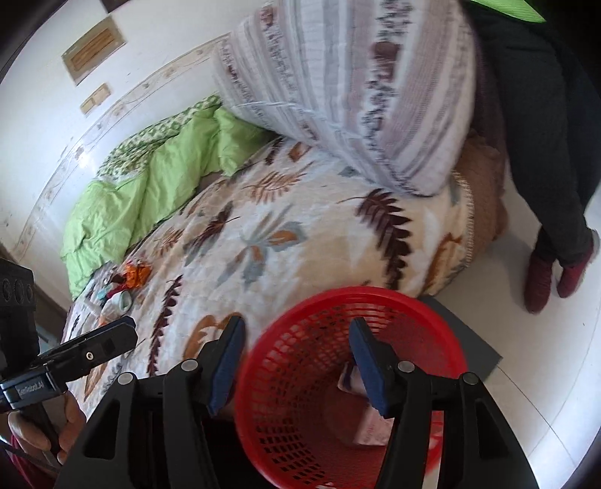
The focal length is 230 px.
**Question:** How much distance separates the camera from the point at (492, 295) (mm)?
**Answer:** 405

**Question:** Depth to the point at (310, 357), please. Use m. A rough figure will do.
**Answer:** 0.26

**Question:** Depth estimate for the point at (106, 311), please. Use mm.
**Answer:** 401

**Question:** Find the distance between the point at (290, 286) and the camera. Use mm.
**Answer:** 279

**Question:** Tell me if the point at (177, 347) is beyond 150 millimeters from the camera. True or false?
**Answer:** true

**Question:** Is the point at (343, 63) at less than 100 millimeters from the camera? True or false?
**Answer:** false

